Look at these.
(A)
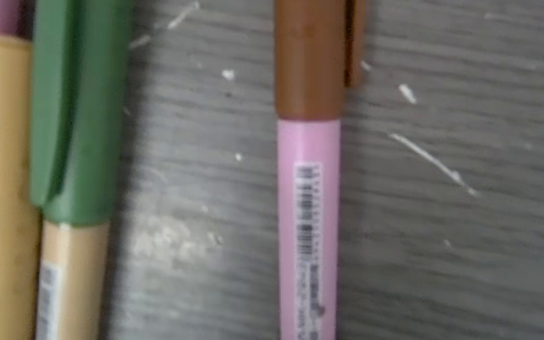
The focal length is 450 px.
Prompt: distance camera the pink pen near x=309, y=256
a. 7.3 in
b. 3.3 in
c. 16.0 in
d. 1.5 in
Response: b

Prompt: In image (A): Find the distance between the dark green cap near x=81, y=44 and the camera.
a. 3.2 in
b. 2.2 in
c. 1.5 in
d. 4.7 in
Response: a

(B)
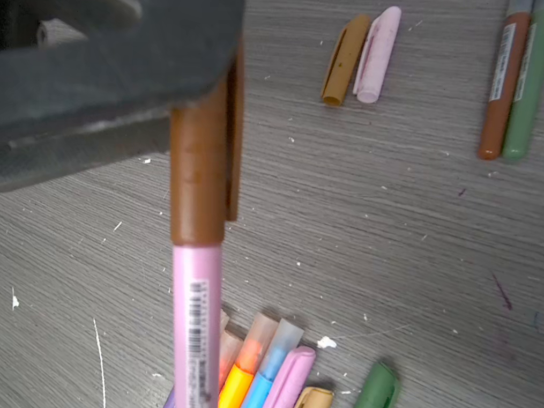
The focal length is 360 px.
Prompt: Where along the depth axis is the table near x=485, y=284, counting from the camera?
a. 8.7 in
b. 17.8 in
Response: a

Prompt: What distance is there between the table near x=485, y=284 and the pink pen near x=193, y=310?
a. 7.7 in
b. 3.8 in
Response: a

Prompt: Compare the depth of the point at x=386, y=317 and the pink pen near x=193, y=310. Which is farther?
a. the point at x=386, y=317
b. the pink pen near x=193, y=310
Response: a

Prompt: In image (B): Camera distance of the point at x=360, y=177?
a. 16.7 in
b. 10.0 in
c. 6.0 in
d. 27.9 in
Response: b

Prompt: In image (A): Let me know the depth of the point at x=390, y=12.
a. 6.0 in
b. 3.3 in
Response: b

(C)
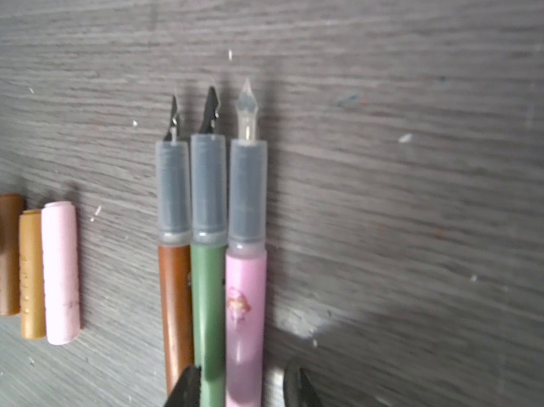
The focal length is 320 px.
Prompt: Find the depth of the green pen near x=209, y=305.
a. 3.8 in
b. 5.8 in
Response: a

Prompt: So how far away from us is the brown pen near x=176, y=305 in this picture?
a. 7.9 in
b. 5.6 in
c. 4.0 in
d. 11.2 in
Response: c

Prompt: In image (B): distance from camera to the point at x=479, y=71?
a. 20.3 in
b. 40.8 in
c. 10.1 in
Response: c

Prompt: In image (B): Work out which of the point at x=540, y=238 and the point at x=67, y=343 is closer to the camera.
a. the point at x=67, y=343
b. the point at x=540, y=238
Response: b

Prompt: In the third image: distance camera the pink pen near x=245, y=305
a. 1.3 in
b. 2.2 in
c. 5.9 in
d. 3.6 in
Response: d

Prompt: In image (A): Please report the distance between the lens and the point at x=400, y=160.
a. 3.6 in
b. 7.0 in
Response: a

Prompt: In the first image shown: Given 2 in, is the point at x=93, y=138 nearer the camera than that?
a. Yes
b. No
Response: b

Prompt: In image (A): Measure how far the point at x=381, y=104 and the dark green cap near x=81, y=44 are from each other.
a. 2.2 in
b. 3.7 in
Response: a

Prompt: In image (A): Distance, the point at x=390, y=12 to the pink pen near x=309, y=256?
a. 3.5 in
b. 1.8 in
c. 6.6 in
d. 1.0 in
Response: b

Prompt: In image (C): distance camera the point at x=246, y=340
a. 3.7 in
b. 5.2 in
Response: a

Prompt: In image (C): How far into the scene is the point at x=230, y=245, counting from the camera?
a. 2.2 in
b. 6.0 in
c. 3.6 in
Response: c

